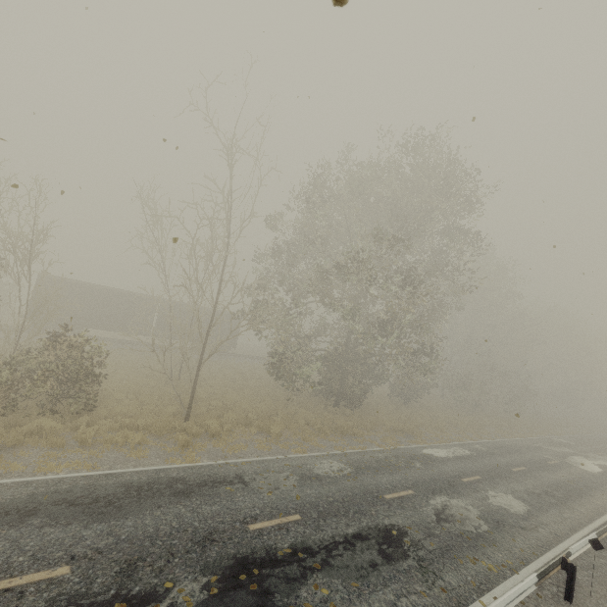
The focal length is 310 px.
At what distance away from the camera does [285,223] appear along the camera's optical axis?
24271 mm

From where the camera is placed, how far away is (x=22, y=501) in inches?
277

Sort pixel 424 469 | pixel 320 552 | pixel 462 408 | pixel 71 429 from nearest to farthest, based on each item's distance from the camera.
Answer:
pixel 320 552
pixel 71 429
pixel 424 469
pixel 462 408

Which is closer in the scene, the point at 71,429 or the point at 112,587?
the point at 112,587

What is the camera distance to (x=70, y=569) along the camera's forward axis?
5547 millimetres

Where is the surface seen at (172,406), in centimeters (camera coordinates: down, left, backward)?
(501, 642, -1537)

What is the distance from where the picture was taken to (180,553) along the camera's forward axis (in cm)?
640

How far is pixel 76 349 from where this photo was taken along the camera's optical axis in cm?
1204

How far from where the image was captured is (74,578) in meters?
5.40

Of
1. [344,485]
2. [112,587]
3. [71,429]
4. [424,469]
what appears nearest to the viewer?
[112,587]

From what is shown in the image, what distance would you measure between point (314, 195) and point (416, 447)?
15261 mm

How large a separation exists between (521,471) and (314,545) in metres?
14.5

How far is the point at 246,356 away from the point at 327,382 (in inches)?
678

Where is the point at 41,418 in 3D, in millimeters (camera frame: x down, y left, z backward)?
(3881, 8886, -10669)

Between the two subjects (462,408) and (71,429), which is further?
(462,408)

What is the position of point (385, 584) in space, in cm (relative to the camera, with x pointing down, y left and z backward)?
(602, -176, -678)

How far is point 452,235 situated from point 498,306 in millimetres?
20174

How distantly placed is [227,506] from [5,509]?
4729 mm

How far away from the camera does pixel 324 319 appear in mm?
25109

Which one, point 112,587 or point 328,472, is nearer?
point 112,587

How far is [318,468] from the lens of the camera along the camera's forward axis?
38.9 feet

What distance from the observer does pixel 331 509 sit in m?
9.14
